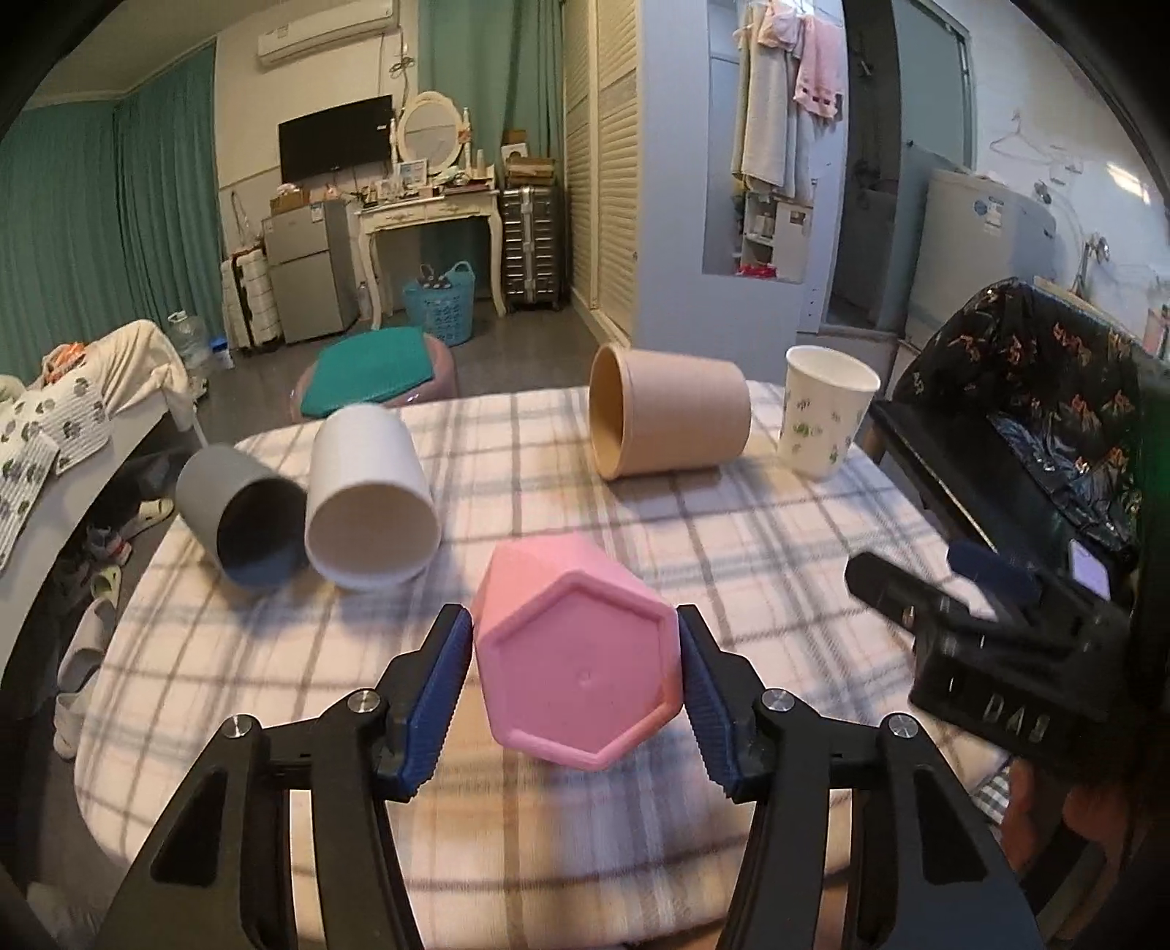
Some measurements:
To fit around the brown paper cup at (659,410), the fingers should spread 7.2 centimetres.
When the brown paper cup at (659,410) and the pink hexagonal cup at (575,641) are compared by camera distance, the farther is the brown paper cup.
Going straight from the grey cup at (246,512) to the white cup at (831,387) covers 39.3 centimetres.
